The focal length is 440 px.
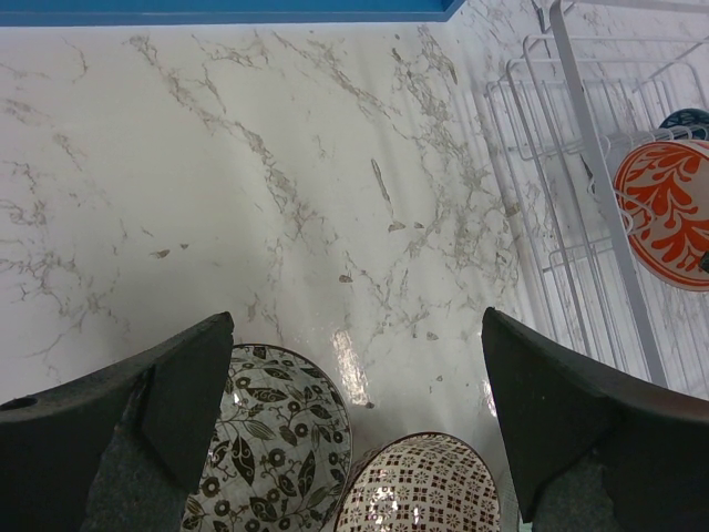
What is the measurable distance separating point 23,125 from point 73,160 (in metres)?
0.032

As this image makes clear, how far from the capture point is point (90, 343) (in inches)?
9.95

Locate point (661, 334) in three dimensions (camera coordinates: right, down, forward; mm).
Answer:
(324, 72, 463)

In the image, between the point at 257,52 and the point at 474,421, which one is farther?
the point at 474,421

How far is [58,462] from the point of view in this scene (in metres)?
0.064

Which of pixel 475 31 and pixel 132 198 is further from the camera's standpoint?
pixel 475 31

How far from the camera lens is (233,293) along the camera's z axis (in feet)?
0.951

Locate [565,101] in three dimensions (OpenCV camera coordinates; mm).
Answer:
(216, -175, 454)

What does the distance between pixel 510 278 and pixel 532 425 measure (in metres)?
0.298

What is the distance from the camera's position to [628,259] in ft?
0.964

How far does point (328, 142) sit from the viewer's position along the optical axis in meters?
0.335

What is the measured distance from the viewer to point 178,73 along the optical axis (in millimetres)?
296

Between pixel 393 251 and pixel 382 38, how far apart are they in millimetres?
186

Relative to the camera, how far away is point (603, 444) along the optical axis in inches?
2.94

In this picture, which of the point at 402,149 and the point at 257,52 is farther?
the point at 402,149

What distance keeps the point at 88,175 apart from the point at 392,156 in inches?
8.56

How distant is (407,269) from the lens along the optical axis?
347mm

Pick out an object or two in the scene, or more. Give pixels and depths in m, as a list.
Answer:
- counter [222, 166]: 0.299 m
- brown lattice bowl [422, 488]: 0.252 m
- grey speckled bowl [273, 443]: 0.273 m
